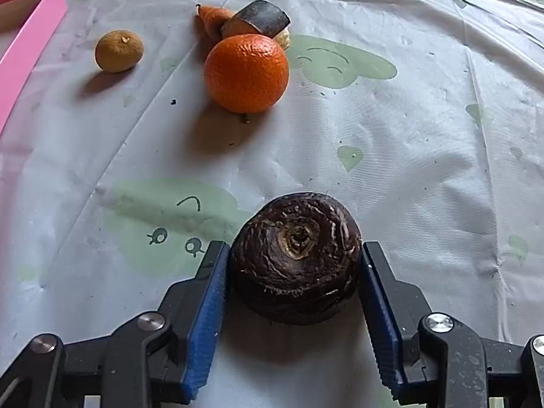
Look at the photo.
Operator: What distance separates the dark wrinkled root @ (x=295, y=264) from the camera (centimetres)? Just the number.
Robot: 10.7
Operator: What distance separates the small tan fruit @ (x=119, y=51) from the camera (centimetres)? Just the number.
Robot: 18.7
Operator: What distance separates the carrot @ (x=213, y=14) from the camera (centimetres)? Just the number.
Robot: 20.8
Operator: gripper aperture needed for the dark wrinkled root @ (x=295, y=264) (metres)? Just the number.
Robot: 0.041
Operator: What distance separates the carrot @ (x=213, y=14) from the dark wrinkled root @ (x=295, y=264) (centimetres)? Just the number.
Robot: 16.2
